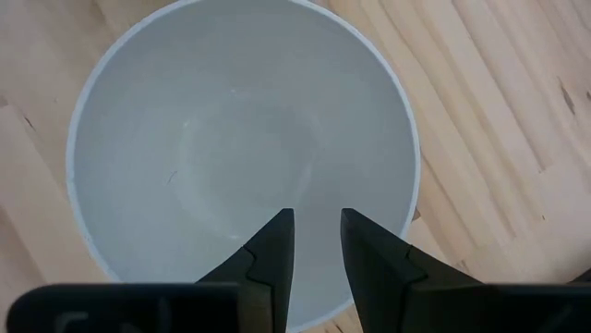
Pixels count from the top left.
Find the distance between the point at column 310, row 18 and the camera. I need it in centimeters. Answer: About 14.0 cm
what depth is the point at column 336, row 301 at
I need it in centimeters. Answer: About 15.5 cm
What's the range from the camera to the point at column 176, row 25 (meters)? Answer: About 0.140 m
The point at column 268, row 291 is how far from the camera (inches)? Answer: About 2.1 in
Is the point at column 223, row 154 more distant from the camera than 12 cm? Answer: Yes
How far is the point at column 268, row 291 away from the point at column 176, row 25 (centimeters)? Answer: About 13.4 cm
